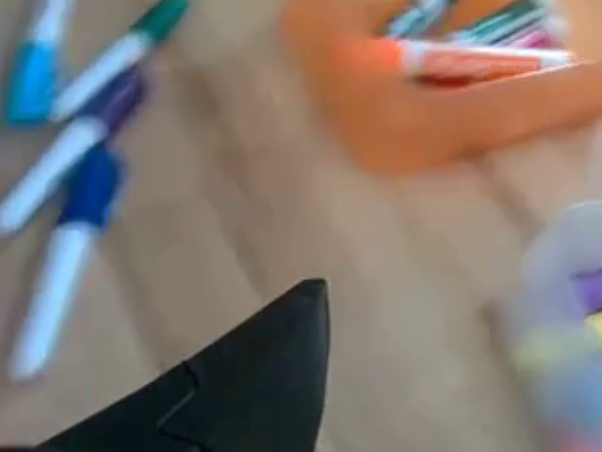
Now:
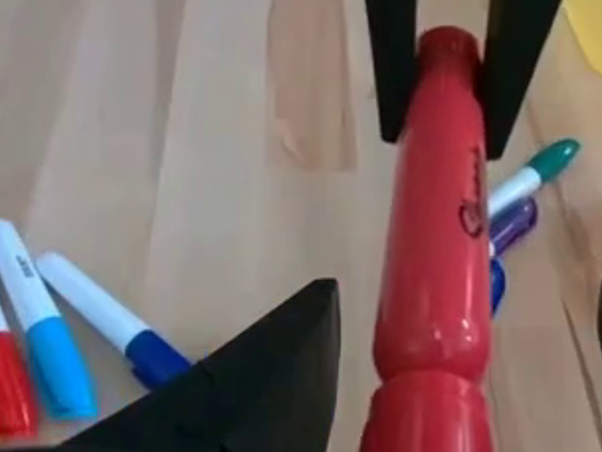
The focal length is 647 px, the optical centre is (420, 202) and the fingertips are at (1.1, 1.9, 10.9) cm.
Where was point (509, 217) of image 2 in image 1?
[112, 91]
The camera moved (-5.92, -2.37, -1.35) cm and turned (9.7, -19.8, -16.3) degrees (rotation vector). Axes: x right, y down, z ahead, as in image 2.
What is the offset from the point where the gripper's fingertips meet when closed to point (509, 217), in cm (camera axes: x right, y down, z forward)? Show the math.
In image 1: (112, 91)
Lens distortion: small
With the camera's turn undone = (112, 91) rotated by (-9.7, 19.8, 16.3) degrees = (380, 163)
Disparity in x = 380 - 509 = -129 px
Pixels from centre = 380 - 420 = -40 px
Depth = (focal length × move right - pixels from centre × move ahead) / disparity = (647 × (-5.92) - (-40) × (-1.35)) / (-129) = (-3830.24 - 54) / (-129) = -3884.24 / (-129) = 30.1 cm
Right of the camera = (x - centre x) × depth / focal length = (509 - 420) × 30.1 / 647 = 4.1 cm
Down from the camera = (y - centre y) × depth / focal length = (217 - 202) × 30.1 / 647 = 0.7 cm
From the fingertips = (right, down, depth) - fingertips = (4.1, 0.7, 30.1) - (1.1, 1.9, 10.9) = (3.0, -1.2, 19.2) cm
If I closed now, would that point be between the fingertips? no
